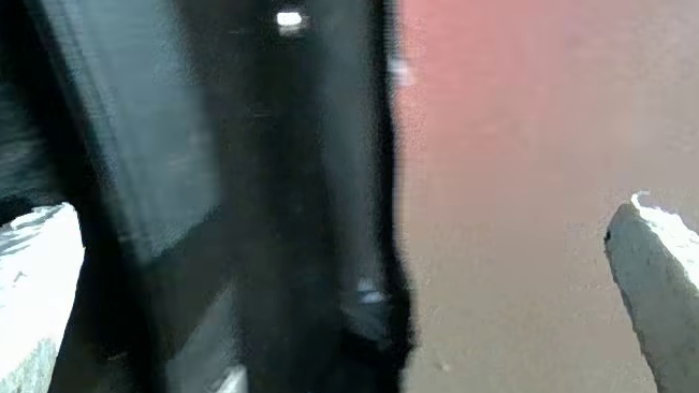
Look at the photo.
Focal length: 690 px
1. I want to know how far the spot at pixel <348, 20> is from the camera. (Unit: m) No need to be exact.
0.21 m
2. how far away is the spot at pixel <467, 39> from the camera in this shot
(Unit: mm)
410 mm
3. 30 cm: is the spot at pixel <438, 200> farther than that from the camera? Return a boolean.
true
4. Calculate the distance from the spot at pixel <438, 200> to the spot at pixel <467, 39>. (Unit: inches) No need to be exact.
4 in
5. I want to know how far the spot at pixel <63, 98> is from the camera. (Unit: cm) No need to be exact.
13 cm
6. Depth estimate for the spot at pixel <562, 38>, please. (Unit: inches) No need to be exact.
15 in
